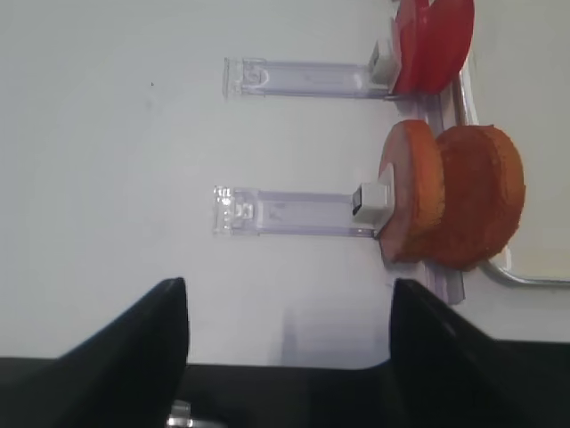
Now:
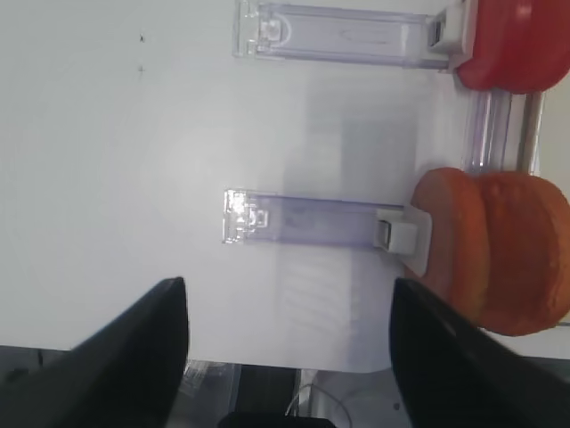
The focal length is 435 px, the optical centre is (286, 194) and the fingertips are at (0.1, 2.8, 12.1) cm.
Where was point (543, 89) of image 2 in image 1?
[457, 74]
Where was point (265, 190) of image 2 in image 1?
[249, 187]
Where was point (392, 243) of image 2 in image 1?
[363, 200]
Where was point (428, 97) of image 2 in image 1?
[378, 117]
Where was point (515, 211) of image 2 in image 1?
[461, 151]
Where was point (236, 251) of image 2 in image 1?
[227, 245]
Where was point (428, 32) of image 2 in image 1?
[369, 69]
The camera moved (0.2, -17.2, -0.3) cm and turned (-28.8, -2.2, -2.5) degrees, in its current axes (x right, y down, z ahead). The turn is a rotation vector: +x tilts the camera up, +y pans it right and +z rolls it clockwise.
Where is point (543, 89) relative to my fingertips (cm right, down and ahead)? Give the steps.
Match in image 1: (457, 74)
Lens distortion: small
With the camera's turn undone = (457, 74) rotated by (28.8, 2.2, 2.5) degrees = (553, -223)
Parallax in y = -223 - 89 = -312 px
Pixels from centre = -223 - 194 = -417 px
Depth = (focal length × move down - pixels from centre × move ahead) / parallax = (435 × (-17.2) - (-417) × (-0.3)) / (-312) = (-7482 - 125.1) / (-312) = -7607.1 / (-312) = 24.4 cm
Right of the camera = (x - centre x) × depth / focal length = (543 - 286) × 24.4 / 435 = 14.4 cm
Down from the camera = (y - centre y) × depth / focal length = (89 - 194) × 24.4 / 435 = -5.9 cm
From the fingertips = (right, down, depth) - fingertips = (14.4, -5.9, 24.4) - (0.1, 2.8, 12.1) = (14.3, -8.7, 12.3) cm
Is that point where the fingertips would close? no
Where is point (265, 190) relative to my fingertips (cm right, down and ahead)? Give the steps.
Match in image 1: (249, 187)
Lens distortion: small
With the camera's turn undone = (249, 187) rotated by (28.8, 2.2, 2.5) degrees = (268, -56)
Parallax in y = -56 - 190 = -246 px
Pixels from centre = -56 - 194 = -250 px
Depth = (focal length × move down - pixels from centre × move ahead) / parallax = (435 × (-17.2) - (-250) × (-0.3)) / (-246) = (-7482 - 75) / (-246) = -7557 / (-246) = 30.7 cm
Right of the camera = (x - centre x) × depth / focal length = (265 - 286) × 30.7 / 435 = -1.5 cm
Down from the camera = (y - centre y) × depth / focal length = (190 - 194) × 30.7 / 435 = -0.3 cm
From the fingertips = (right, down, depth) - fingertips = (-1.5, -0.3, 30.7) - (0.1, 2.8, 12.1) = (-1.6, -3.1, 18.6) cm
Is that point where the fingertips would close? no
